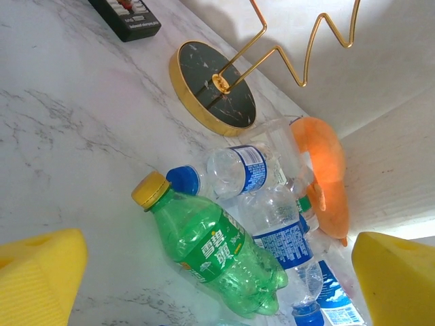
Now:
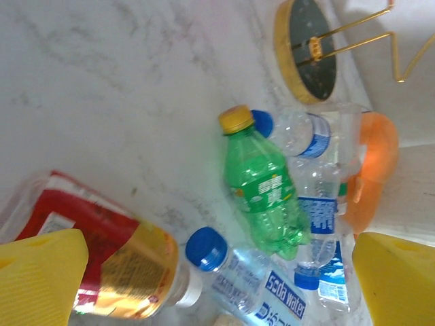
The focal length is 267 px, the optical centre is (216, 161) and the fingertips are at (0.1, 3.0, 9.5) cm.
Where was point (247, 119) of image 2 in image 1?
[161, 185]
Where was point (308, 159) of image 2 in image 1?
[254, 192]
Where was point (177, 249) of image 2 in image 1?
out of view
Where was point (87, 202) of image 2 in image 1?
out of view
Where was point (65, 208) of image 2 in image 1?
out of view
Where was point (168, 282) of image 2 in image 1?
out of view
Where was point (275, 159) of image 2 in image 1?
[210, 212]
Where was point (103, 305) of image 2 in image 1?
out of view
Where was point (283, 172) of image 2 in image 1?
[222, 224]
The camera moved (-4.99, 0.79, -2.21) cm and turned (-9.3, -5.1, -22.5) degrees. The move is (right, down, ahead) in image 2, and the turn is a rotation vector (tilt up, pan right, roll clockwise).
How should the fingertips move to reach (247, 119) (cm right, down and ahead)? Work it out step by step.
In image 1: (161, 185)
Lens distortion: small
Corrected for the turn = (161, 185) rotated by (9.3, 5.1, 22.5) degrees = (188, 125)
Disparity in x = 188 - 247 = -59 px
Pixels from centre = 188 - 216 = -28 px
Depth = (focal length × move right - pixels from centre × move ahead) / disparity = (267 × (-4.99) - (-28) × (-2.21)) / (-59) = (-1332.33 - 61.88) / (-59) = -1394.21 / (-59) = 23.6 cm
Right of the camera = (x - centre x) × depth / focal length = (247 - 216) × 23.6 / 267 = 2.7 cm
Down from the camera = (y - centre y) × depth / focal length = (119 - 161) × 23.6 / 267 = -3.7 cm
Offset = (right, down, depth) - fingertips = (2.7, -3.7, 23.6) - (0.1, 3.0, 9.5) = (2.6, -6.7, 14.1) cm
Is that point where the fingertips would close? no
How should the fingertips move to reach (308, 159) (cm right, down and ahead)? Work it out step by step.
In image 1: (254, 192)
Lens distortion: small
Corrected for the turn = (254, 192) rotated by (9.3, 5.1, 22.5) degrees = (271, 167)
Disparity in x = 271 - 308 = -37 px
Pixels from centre = 271 - 216 = 55 px
Depth = (focal length × move right - pixels from centre × move ahead) / disparity = (267 × (-4.99) - 55 × (-2.21)) / (-37) = (-1332.33 - (-121.55)) / (-37) = -1210.78 / (-37) = 32.7 cm
Right of the camera = (x - centre x) × depth / focal length = (308 - 216) × 32.7 / 267 = 11.3 cm
Down from the camera = (y - centre y) × depth / focal length = (159 - 161) × 32.7 / 267 = -0.2 cm
Offset = (right, down, depth) - fingertips = (11.3, -0.2, 32.7) - (0.1, 3.0, 9.5) = (11.2, -3.2, 23.2) cm
Is that point where the fingertips would close? no
